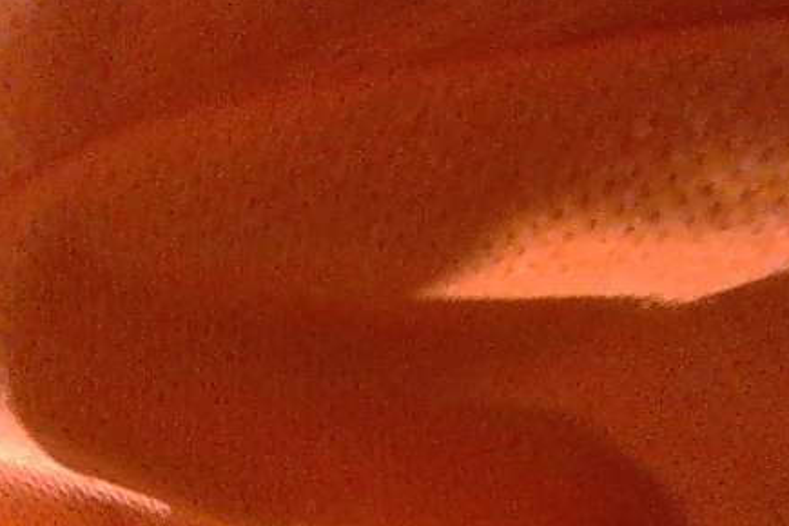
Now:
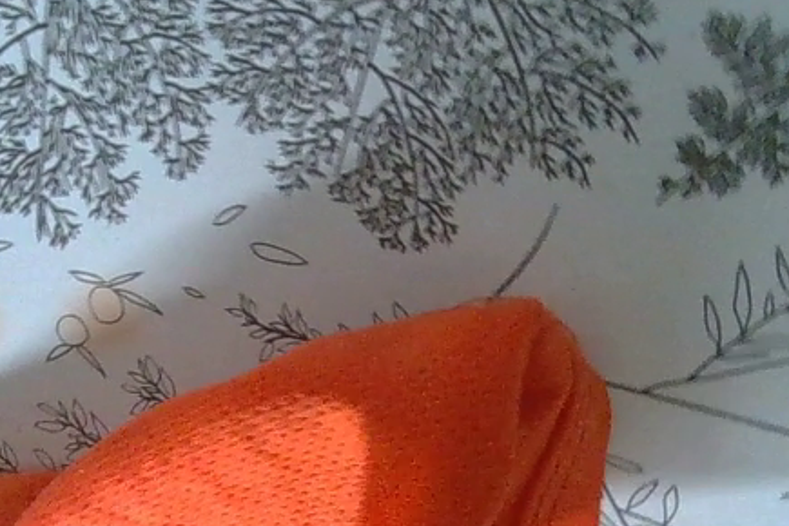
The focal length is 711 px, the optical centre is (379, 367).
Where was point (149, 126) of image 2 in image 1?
out of view
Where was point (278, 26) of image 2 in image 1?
out of view
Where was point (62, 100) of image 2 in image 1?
out of view
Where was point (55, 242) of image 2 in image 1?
out of view
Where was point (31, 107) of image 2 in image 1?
out of view
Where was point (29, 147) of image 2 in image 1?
out of view
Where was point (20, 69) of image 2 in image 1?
out of view
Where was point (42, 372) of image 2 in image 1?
out of view
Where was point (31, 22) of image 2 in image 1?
out of view
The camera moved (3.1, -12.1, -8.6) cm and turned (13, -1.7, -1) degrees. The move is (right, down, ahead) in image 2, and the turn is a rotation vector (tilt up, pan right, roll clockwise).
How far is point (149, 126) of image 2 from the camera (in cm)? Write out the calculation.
Same point in image 1: out of view, so can't triangulate
Estimated depth ≈ 10.8 cm
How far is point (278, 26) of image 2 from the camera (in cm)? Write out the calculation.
Same point in image 1: out of view, so can't triangulate
Estimated depth ≈ 9.8 cm
